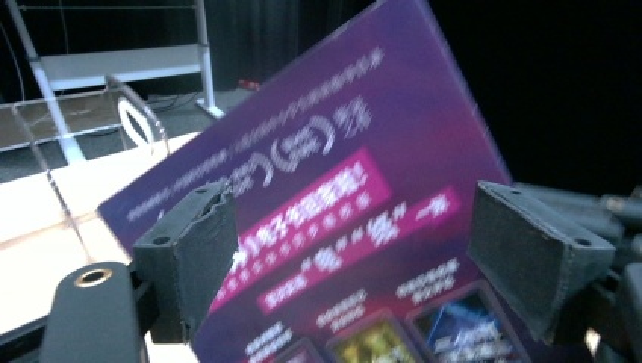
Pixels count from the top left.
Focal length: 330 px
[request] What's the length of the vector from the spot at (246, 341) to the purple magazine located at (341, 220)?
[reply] It comes to 8.3 cm.
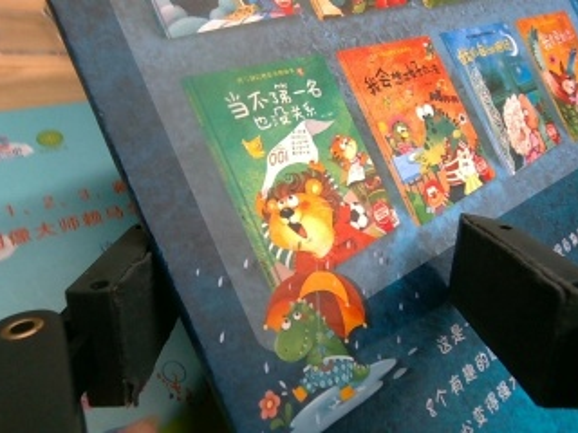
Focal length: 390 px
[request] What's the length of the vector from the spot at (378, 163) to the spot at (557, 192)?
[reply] It comes to 7.6 cm.
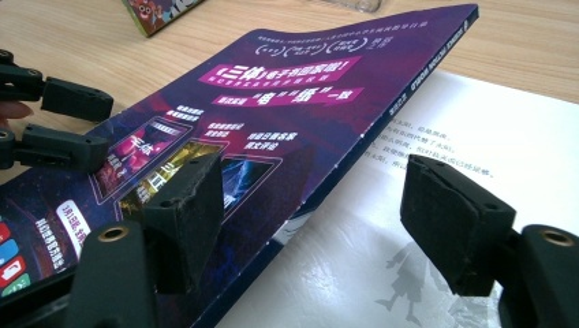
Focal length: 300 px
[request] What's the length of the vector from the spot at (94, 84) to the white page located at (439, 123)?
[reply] It comes to 27.2 cm.
